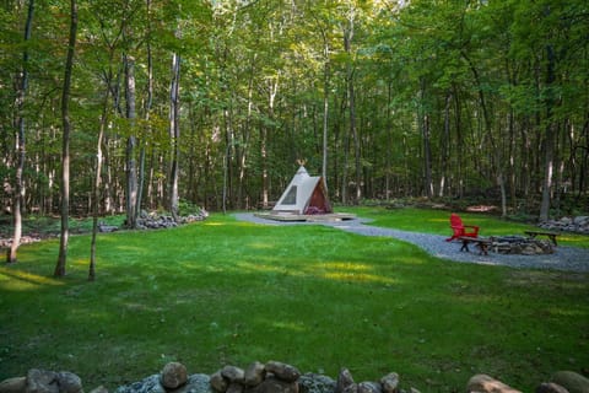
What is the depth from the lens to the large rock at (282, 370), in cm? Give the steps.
Edges: (265, 366), (299, 376)
Actual span across the view ≈ 34.2 cm
Apparent span = √((299 − 265)² + (376 − 366)²) = 35 px
Focal length ≈ 350 px
Depth = focal length × actual span ÷ apparent span = 350 × 34.2 ÷ 35 = 342.0 cm
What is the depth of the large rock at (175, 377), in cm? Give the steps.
Edges: (173, 361), (173, 389)
Actual span across the view ≈ 27.3 cm
Apparent span = 389 − 361 = 28 px
Depth = focal length × actual span ÷ apparent span = 350 × 27.3 ÷ 28 = 341.2 cm
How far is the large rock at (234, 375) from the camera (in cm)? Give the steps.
Edges: (220, 373), (244, 373)
Actual span across the view ≈ 22.9 cm
Apparent span = 244 − 220 = 24 px
Depth = focal length × actual span ÷ apparent span = 350 × 22.9 ÷ 24 = 334.0 cm
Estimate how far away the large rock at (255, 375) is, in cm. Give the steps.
Edges: (255, 361), (255, 386)
Actual span across the view ≈ 23.1 cm
Apparent span = 386 − 361 = 25 px
Depth = focal length × actual span ÷ apparent span = 350 × 23.1 ÷ 25 = 323.4 cm
